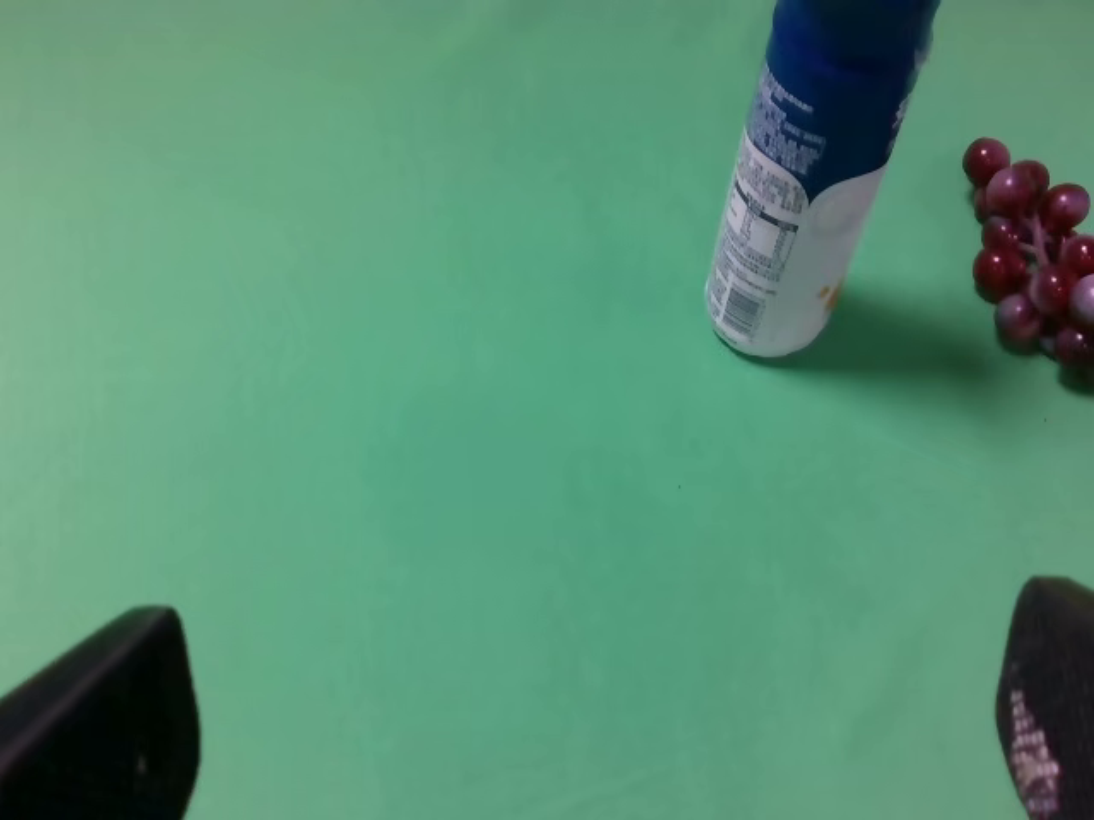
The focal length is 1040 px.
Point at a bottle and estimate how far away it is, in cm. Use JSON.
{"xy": [845, 58], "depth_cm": 29.7}
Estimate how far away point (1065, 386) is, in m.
0.421
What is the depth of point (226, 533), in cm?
38.1
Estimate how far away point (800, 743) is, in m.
0.347
